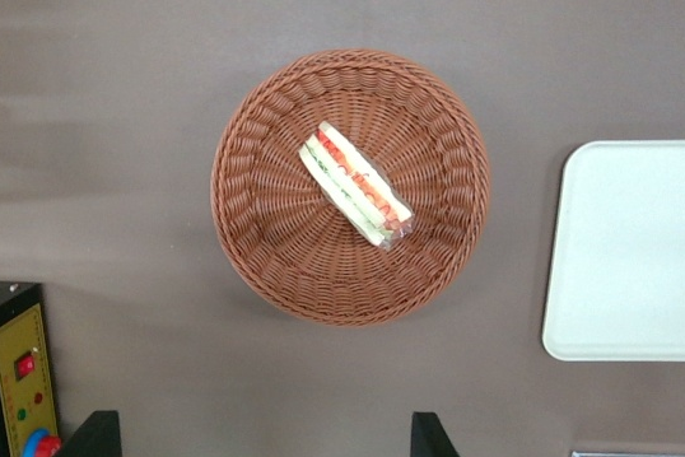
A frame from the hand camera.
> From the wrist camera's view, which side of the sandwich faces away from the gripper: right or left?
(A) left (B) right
(B)
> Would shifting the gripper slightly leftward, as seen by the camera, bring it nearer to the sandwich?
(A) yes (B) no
(B)
